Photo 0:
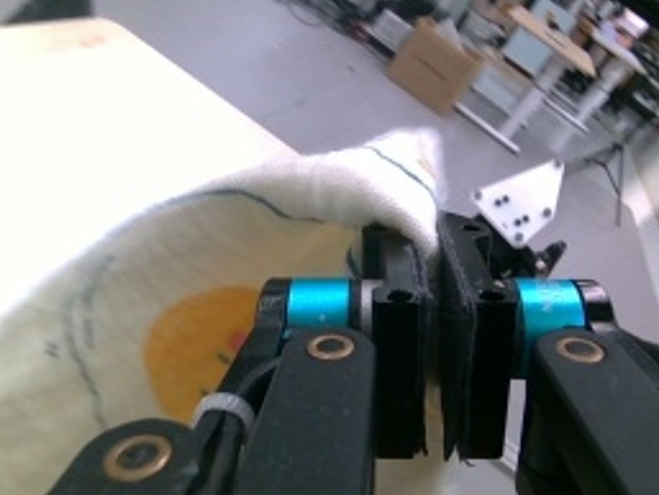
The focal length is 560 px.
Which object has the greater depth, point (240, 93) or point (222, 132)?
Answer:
Point (240, 93)
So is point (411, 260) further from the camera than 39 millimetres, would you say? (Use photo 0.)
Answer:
Yes
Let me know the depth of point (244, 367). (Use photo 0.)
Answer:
Roughly 73 millimetres
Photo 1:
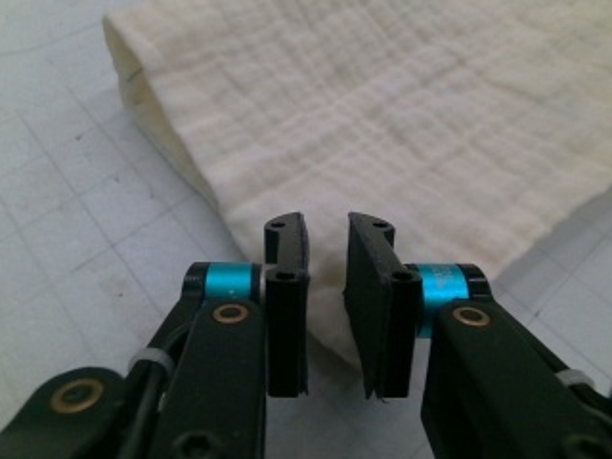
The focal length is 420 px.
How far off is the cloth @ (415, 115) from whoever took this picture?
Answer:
Roughly 157 millimetres
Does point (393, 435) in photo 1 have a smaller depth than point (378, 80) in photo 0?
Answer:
Yes
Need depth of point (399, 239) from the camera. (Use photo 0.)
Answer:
Roughly 98 millimetres
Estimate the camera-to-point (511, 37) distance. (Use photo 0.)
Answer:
Roughly 3553 millimetres
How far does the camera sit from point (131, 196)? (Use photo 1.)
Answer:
Roughly 131 millimetres
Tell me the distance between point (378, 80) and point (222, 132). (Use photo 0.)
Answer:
Roughly 2621 millimetres
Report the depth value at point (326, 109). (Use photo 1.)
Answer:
Roughly 156 millimetres
